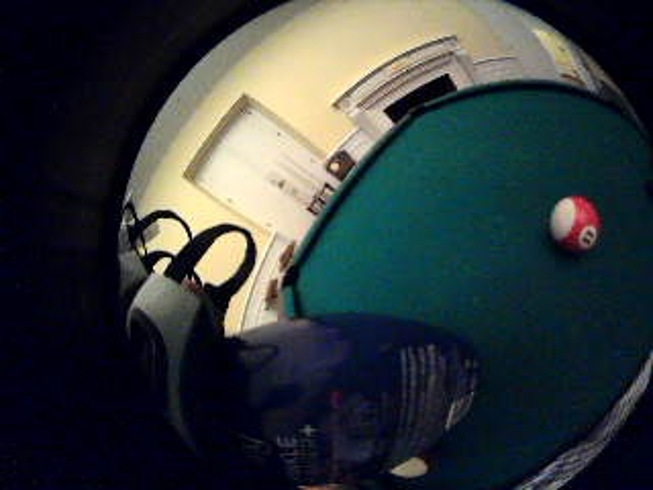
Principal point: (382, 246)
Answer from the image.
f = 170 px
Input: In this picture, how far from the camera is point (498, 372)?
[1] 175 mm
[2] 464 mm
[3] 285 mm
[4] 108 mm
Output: 4
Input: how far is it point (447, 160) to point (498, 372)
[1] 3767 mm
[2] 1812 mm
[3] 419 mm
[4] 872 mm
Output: 3
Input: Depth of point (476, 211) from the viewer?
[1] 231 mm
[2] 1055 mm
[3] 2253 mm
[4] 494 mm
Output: 1
